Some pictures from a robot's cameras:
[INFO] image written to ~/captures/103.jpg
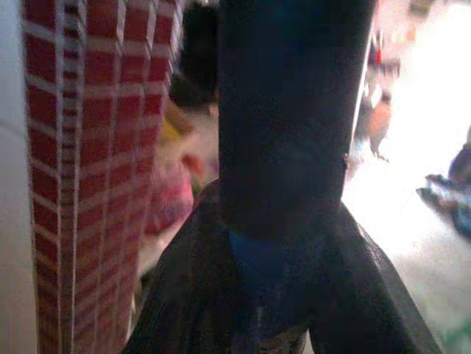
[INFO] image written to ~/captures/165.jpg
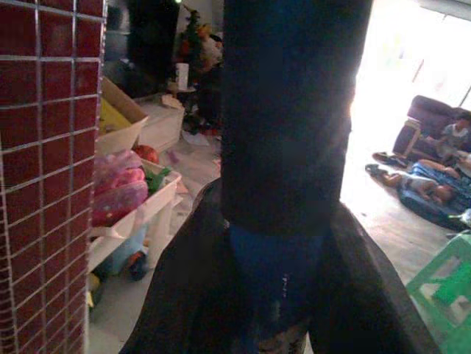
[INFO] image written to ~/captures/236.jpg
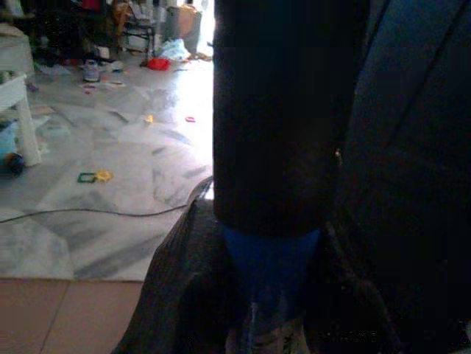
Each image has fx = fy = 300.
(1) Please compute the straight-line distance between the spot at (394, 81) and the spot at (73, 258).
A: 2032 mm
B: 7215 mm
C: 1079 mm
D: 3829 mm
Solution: C: 1079 mm
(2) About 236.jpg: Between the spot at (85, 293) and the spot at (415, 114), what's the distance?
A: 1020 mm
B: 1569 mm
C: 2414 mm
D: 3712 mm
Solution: A: 1020 mm
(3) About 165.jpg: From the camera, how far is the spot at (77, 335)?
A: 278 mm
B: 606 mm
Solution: B: 606 mm
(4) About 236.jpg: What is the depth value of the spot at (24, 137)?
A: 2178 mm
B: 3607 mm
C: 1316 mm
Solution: C: 1316 mm
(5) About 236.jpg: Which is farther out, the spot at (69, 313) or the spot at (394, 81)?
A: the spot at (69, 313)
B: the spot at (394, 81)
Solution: A: the spot at (69, 313)
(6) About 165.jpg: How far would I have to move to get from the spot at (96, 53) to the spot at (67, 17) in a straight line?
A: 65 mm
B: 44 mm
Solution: A: 65 mm
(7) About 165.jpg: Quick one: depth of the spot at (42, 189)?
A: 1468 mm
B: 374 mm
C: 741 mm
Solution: B: 374 mm
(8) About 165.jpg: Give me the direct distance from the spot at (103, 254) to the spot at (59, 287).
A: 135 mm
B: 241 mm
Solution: B: 241 mm
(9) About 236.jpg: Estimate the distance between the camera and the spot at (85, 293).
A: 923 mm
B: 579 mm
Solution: A: 923 mm
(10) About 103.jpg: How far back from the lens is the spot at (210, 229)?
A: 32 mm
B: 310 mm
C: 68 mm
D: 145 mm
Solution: C: 68 mm
